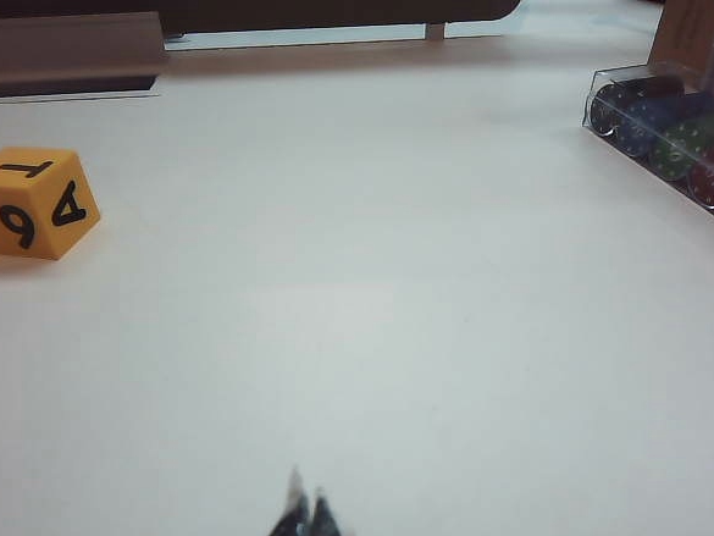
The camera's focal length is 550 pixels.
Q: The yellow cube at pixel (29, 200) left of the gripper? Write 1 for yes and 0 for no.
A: 1
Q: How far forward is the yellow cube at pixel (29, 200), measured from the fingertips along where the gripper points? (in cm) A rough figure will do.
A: 23 centimeters
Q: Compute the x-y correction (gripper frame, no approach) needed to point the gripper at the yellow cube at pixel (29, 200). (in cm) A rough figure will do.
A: 19 centimeters to the left, then 4 centimeters down
